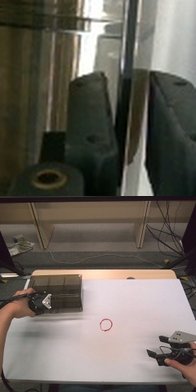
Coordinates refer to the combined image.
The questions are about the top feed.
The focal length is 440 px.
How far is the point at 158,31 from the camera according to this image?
0.465 feet

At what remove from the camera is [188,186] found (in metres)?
0.073

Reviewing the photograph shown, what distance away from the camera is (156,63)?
0.475 ft

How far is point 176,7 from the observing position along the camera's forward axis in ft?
0.453
